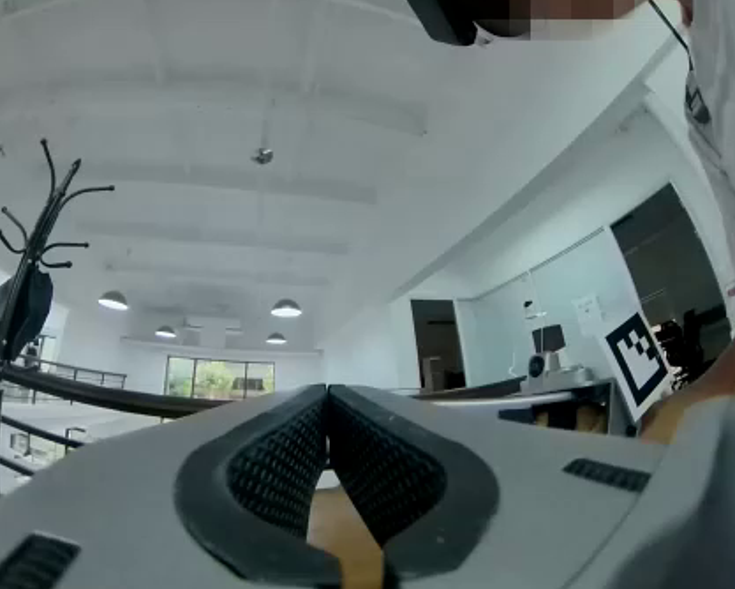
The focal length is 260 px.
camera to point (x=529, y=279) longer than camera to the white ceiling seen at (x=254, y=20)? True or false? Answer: true
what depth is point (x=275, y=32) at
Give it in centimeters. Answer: approx. 167.1 centimeters
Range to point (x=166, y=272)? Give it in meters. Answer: approx. 5.095 meters
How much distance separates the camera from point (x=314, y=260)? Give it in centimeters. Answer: approx. 567.5 centimeters
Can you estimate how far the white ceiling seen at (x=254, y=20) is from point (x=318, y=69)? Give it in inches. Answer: approx. 32.1 inches
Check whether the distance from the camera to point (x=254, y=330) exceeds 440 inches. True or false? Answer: false
